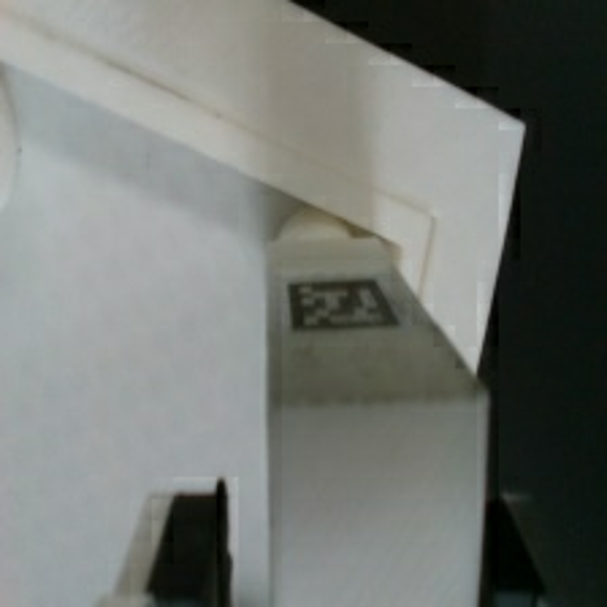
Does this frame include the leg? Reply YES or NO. YES
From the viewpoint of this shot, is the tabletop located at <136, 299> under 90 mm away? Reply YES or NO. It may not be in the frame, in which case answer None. NO
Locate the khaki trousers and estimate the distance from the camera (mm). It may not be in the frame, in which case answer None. None
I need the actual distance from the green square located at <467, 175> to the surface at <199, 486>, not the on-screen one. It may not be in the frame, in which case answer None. None
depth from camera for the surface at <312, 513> 61 mm
